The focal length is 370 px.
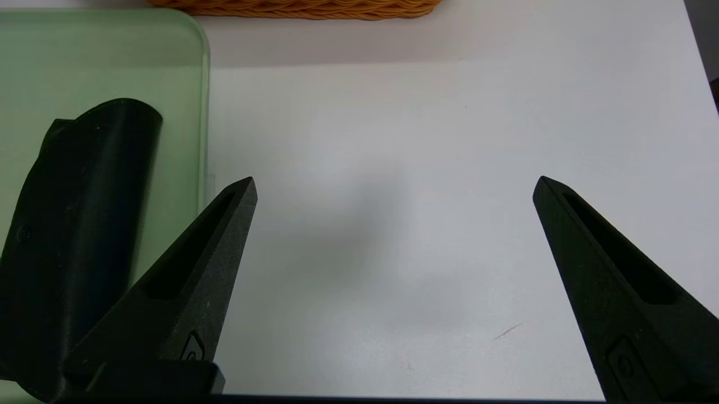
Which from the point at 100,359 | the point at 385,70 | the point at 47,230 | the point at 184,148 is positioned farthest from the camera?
the point at 385,70

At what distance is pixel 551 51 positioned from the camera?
0.302m

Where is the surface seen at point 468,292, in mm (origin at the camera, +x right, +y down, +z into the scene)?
(73, 60, 249)

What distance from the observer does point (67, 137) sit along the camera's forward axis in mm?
220

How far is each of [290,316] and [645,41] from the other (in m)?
0.369

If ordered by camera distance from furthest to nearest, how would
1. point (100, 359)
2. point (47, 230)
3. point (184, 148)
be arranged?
point (184, 148) → point (47, 230) → point (100, 359)

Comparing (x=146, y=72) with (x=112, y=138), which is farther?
(x=146, y=72)

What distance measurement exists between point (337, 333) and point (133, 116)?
7.41 inches

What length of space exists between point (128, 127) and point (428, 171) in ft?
0.655

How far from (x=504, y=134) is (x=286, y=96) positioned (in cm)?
17.0

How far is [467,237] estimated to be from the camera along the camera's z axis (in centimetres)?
25.8

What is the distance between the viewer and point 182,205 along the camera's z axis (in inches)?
9.81

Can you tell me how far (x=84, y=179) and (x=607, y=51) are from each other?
1.306 feet

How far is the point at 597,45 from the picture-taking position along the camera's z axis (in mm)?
307

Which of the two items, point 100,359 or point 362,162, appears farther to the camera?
point 362,162

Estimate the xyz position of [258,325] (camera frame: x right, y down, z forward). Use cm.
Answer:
(-6.7, 7.8, 23.5)

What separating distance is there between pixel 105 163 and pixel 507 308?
0.887 ft

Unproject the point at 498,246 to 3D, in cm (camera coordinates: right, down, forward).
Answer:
(9.6, 3.0, 25.8)

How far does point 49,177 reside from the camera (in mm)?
212

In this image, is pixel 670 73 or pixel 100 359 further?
pixel 670 73

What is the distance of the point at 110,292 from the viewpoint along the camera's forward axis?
8.20 inches

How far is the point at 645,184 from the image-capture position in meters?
0.277

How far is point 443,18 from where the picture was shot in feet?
0.994
